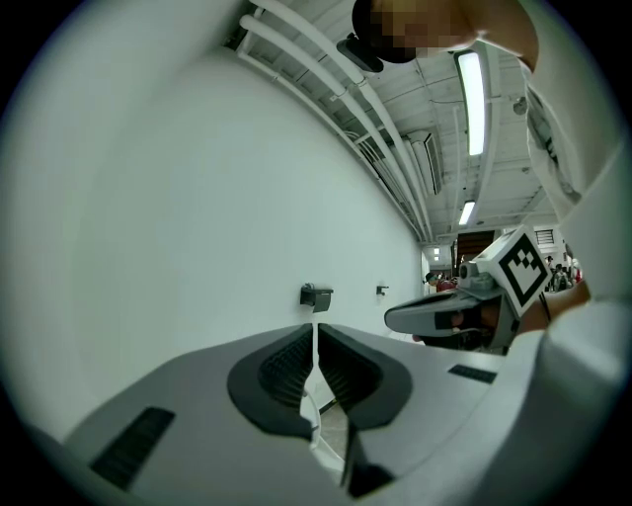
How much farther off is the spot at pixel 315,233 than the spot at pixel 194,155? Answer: About 49 centimetres.
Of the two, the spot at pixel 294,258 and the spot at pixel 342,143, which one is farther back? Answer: The spot at pixel 342,143.
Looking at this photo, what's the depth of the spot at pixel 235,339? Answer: About 55 centimetres.
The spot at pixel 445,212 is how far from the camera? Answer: About 289 centimetres.
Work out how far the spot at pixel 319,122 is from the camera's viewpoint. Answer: About 109 centimetres.
